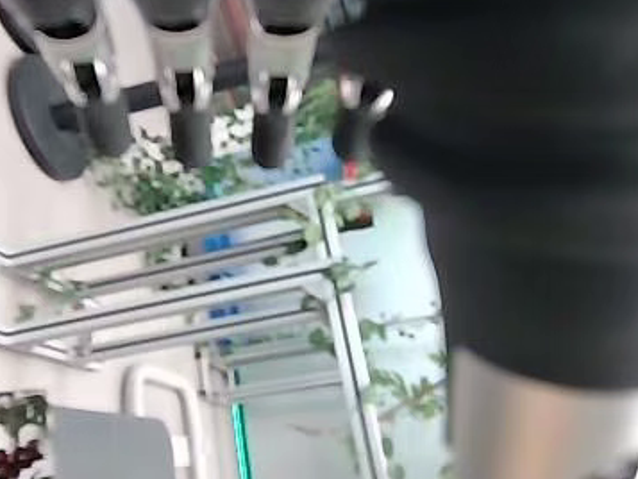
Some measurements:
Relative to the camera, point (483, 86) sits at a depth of 6.5 cm.
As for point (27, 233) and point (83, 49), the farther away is point (27, 233).
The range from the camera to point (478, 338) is 8.4 cm.
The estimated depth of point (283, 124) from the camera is 18.1 cm.
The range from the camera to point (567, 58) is 6.0 cm.
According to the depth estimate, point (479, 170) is 7.1 cm from the camera.
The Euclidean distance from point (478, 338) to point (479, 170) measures 2.6 cm.
